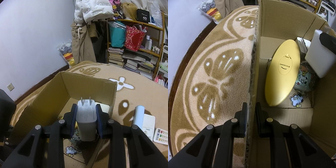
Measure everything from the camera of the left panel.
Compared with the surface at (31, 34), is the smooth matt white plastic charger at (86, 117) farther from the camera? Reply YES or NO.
NO.
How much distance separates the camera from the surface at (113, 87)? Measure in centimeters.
Approx. 15.4 cm.
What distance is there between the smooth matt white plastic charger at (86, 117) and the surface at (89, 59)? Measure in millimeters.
Approx. 1049 mm.
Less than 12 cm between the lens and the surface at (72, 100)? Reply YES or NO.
NO.
